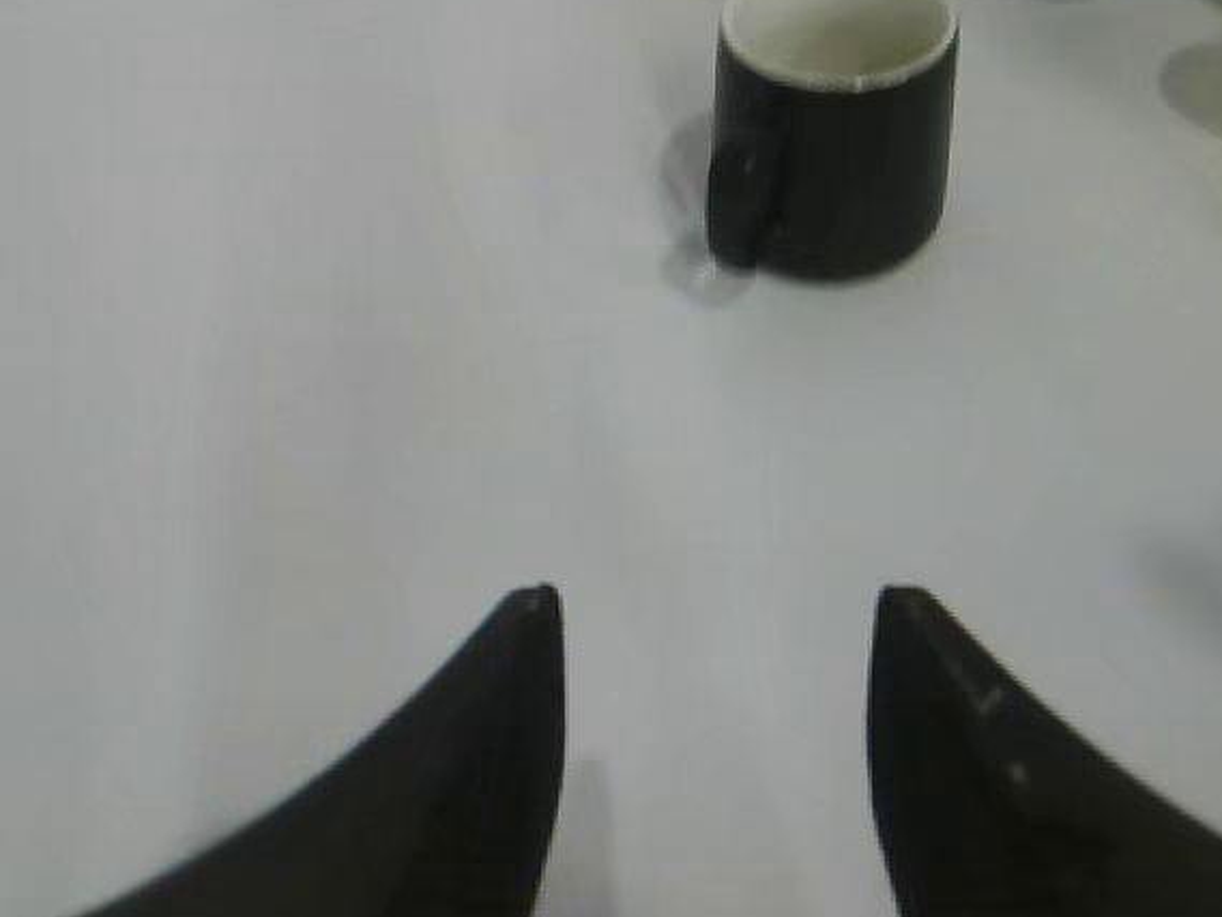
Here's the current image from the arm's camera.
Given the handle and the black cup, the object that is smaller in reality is the handle.
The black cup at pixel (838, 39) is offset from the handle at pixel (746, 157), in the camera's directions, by 4 cm right, 5 cm up and 5 cm forward.
